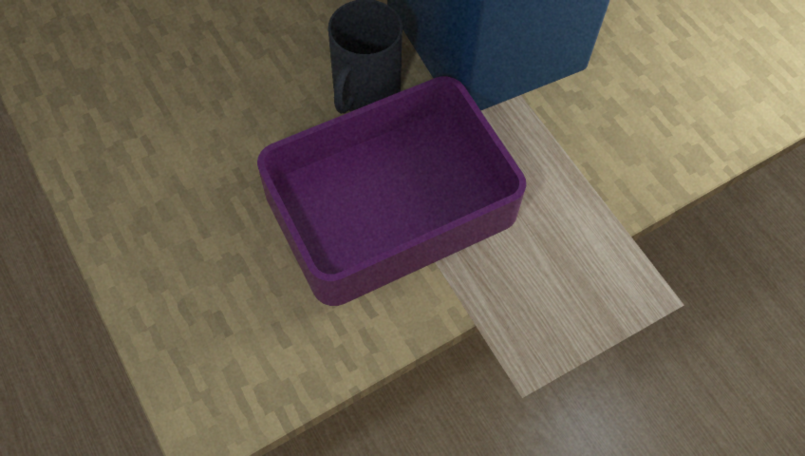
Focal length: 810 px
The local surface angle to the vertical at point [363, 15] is 0 deg.
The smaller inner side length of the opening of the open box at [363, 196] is 17.5 cm.
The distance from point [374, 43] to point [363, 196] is 21.1 cm.
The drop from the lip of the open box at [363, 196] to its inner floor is 6.1 cm.
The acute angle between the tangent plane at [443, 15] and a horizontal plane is 90 deg.
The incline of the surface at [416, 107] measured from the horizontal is 90 deg.
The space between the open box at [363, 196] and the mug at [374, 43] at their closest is 2.1 cm.
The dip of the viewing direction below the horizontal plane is 62 deg.
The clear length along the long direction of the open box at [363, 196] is 25.1 cm.
